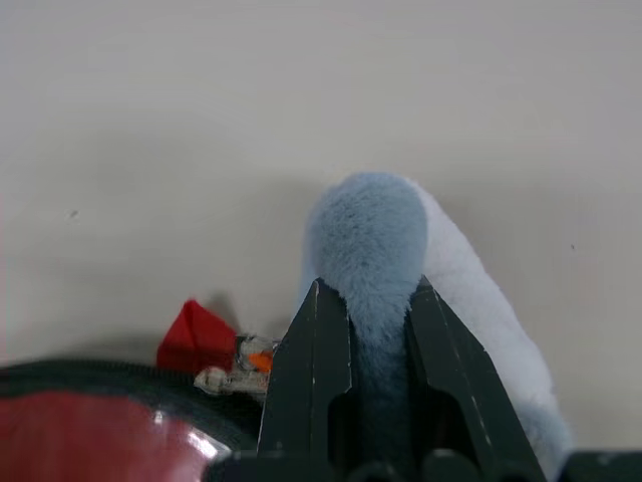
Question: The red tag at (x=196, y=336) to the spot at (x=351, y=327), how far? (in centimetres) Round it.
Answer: The straight-line distance between the red tag at (x=196, y=336) and the spot at (x=351, y=327) is 8 cm.

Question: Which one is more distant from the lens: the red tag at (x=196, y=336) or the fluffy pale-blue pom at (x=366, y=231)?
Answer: Of the red tag at (x=196, y=336) and the fluffy pale-blue pom at (x=366, y=231), the more remote from the camera is the red tag.

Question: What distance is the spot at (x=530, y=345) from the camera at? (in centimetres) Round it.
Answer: From where the picture was taken, the spot at (x=530, y=345) is about 10 cm away.

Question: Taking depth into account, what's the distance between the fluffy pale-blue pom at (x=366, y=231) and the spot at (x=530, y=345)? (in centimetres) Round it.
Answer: The straight-line distance between the fluffy pale-blue pom at (x=366, y=231) and the spot at (x=530, y=345) is 6 cm.

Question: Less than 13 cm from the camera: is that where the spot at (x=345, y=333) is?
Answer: Yes.

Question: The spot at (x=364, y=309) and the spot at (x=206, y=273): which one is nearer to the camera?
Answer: Between the spot at (x=364, y=309) and the spot at (x=206, y=273), the one more in the foreground is the spot at (x=364, y=309).

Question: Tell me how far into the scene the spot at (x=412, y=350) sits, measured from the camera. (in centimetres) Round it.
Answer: The spot at (x=412, y=350) lies at roughly 7 cm from the camera.

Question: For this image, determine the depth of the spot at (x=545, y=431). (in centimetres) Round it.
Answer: The spot at (x=545, y=431) has a depth from the camera of 8 cm.

